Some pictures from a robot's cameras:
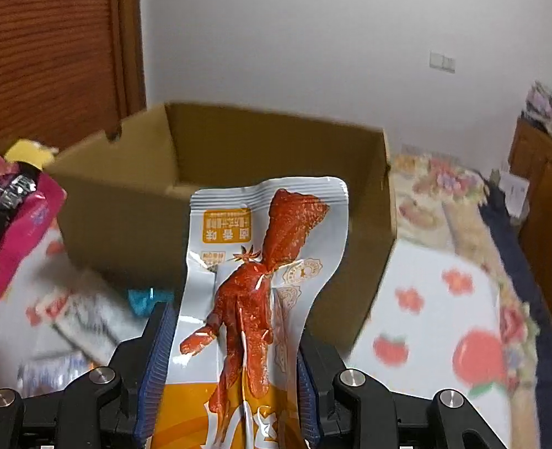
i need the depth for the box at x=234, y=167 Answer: 0.463 m
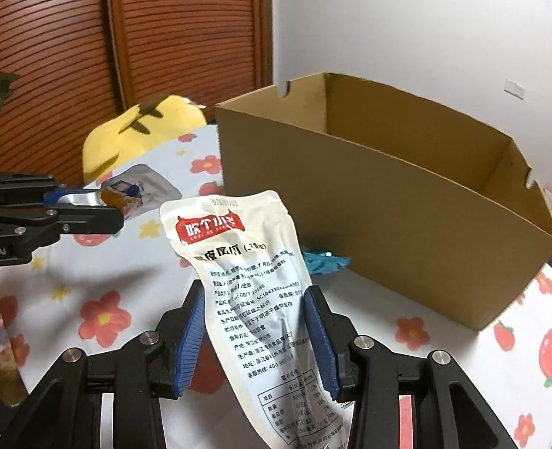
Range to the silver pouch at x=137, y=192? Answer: 0.157 m
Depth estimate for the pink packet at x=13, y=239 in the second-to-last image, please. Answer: 0.129 m
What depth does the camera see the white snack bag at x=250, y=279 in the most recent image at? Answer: 0.116 m
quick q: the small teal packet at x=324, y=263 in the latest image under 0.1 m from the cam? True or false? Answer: false
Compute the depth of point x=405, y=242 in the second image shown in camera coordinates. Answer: 0.185 m
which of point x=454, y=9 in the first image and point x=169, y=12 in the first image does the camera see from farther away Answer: point x=169, y=12 in the first image
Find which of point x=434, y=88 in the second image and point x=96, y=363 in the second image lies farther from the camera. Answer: point x=434, y=88 in the second image
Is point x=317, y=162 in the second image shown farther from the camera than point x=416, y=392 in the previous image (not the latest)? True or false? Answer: false
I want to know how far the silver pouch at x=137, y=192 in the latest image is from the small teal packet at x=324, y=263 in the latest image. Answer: 0.146 m
